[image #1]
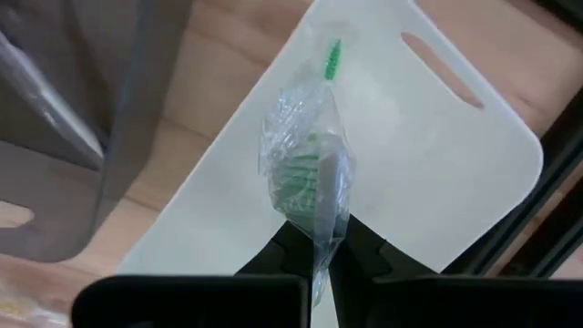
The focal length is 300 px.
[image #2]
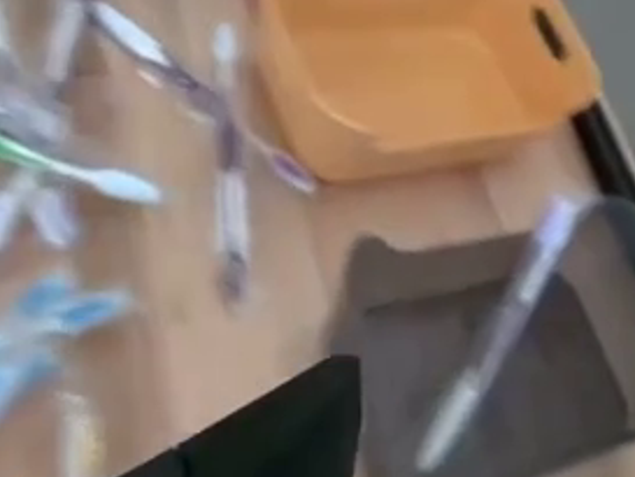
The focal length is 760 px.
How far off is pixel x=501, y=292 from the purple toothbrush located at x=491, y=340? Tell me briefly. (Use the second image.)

Around 68 mm.

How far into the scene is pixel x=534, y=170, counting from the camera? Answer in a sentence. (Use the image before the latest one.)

That's 225 mm.

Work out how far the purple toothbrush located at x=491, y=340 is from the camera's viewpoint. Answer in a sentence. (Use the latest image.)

The camera is 405 mm from the purple toothbrush located at x=491, y=340.

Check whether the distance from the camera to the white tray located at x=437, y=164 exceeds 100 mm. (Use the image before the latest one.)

Yes.

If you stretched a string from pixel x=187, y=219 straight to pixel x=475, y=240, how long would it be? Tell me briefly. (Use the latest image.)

Best guess: 176 mm.

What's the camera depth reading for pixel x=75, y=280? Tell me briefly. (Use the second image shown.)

416 mm or so.

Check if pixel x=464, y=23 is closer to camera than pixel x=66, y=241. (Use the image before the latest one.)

Yes.

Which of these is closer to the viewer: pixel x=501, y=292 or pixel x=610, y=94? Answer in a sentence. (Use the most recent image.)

Pixel x=501, y=292 is closer to the camera.

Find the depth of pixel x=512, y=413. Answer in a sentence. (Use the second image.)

The depth is 430 mm.

